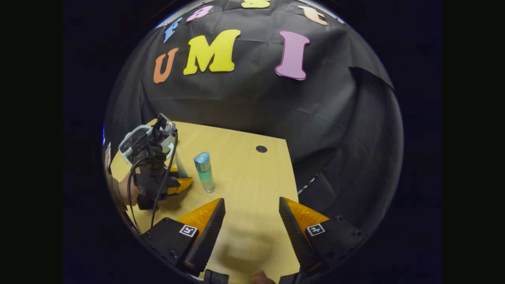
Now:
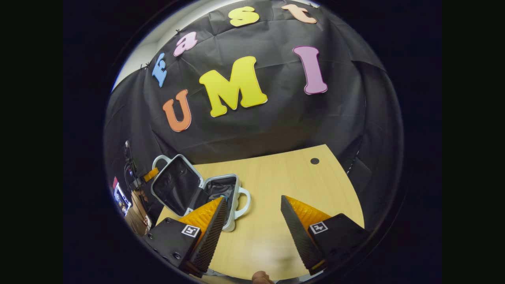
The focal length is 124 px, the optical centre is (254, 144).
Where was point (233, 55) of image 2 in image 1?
[225, 27]
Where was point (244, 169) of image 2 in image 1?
[188, 131]
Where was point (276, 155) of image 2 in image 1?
[225, 128]
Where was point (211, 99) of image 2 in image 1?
[189, 59]
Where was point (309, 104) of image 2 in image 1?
[276, 86]
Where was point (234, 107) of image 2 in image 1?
[203, 69]
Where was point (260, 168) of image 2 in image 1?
[201, 135]
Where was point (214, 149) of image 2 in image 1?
[173, 107]
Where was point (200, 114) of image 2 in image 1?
[177, 71]
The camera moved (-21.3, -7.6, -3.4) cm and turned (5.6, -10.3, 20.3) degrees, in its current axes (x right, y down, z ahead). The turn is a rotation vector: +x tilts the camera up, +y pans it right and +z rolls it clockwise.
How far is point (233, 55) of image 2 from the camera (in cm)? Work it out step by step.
Match in image 1: (225, 27)
Lens distortion: too large to triangulate
Estimated depth ≈ 52.0 cm
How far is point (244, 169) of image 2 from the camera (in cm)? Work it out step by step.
Match in image 1: (188, 131)
Lens distortion: too large to triangulate
Estimated depth ≈ 79.0 cm
